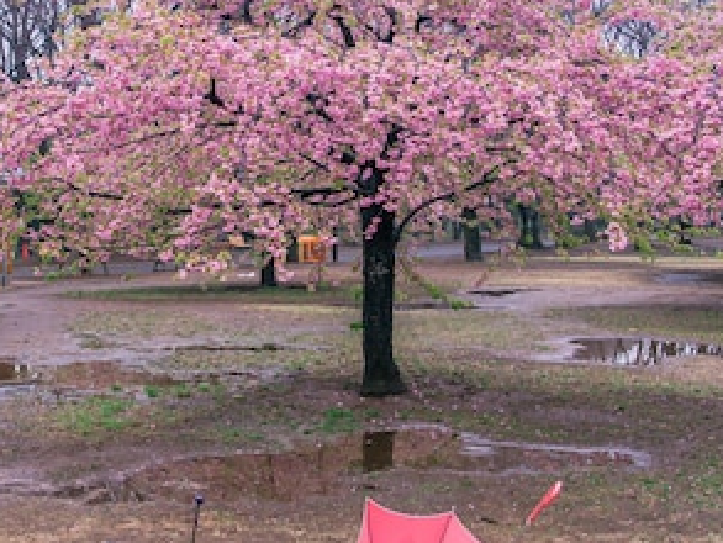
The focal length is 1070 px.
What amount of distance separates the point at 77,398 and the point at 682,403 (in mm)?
6668

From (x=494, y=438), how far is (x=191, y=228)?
11.3 feet

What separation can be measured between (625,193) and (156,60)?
4.37m

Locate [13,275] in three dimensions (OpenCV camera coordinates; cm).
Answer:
(-1068, 13, 3201)

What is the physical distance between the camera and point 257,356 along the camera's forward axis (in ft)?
51.0

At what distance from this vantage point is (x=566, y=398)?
40.7 ft

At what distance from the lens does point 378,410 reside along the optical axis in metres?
11.4

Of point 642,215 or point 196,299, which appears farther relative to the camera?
point 196,299

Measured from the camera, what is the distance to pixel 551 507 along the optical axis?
8029mm

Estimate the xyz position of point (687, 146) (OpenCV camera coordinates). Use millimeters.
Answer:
(2740, -1070, 9564)

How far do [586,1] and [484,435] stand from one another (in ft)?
14.2

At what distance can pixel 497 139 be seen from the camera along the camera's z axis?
9.75 m

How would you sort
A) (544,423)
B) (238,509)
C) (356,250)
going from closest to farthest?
(238,509) → (544,423) → (356,250)

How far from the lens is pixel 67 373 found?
45.3 feet

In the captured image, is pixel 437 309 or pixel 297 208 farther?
pixel 437 309

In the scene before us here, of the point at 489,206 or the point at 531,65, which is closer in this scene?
the point at 531,65

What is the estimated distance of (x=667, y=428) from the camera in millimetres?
10959

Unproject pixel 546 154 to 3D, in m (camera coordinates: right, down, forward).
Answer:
(1.51, -0.98, 9.16)

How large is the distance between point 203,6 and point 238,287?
1834 cm

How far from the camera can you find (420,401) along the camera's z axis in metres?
11.9

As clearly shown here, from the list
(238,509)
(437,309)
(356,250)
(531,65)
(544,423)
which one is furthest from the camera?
(356,250)

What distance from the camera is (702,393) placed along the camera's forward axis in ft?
42.6

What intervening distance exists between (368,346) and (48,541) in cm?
592
